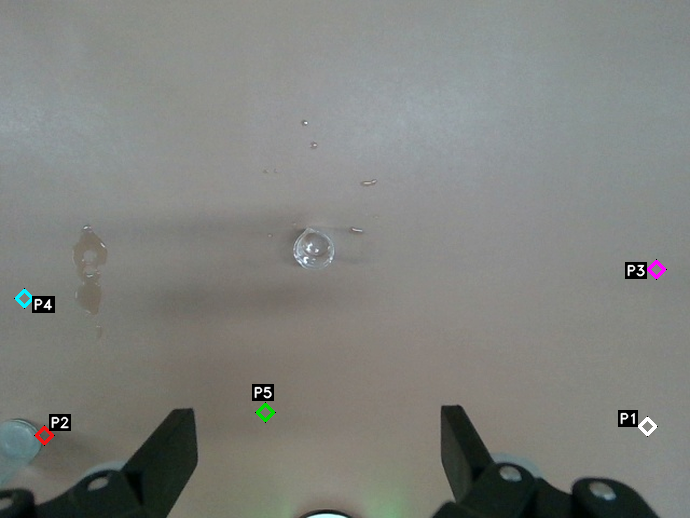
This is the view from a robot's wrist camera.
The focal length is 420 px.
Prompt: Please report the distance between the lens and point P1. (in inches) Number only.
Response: 26

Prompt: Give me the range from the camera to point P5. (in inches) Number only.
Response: 26

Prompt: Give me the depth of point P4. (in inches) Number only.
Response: 24

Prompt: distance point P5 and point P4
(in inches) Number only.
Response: 15

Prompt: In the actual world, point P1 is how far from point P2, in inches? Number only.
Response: 38

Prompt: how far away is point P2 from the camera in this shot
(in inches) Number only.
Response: 26

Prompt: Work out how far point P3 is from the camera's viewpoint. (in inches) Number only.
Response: 24

